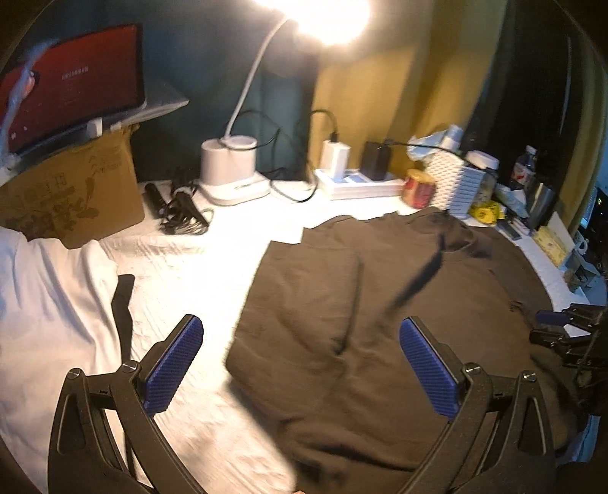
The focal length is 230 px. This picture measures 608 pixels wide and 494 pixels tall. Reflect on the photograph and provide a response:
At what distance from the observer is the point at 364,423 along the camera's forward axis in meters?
0.125

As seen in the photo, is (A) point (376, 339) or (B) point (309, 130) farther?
(B) point (309, 130)

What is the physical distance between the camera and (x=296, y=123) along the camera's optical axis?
1.128 ft

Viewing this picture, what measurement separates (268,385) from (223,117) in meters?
0.344

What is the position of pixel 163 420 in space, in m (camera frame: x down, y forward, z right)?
(0.118, 0.109, -0.096)

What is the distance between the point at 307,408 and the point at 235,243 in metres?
0.187

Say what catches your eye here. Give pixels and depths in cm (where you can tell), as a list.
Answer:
- steel cup (539, 201)
- cardboard box (72, 198)
- white desk lamp (230, 171): 32.5 cm
- red screen (72, 83)

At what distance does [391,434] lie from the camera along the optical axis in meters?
0.120

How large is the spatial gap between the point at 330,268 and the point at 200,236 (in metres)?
0.151

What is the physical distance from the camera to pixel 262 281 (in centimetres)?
21.3

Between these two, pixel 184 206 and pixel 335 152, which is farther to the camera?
pixel 335 152

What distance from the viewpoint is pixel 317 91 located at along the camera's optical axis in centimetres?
30.2

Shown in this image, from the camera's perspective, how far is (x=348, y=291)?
0.678 ft

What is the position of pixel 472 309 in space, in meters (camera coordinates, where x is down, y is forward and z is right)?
(0.070, 0.220, 0.204)

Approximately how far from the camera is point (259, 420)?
128 mm

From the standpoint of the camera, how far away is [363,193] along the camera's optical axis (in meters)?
0.386

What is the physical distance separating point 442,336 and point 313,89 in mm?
378
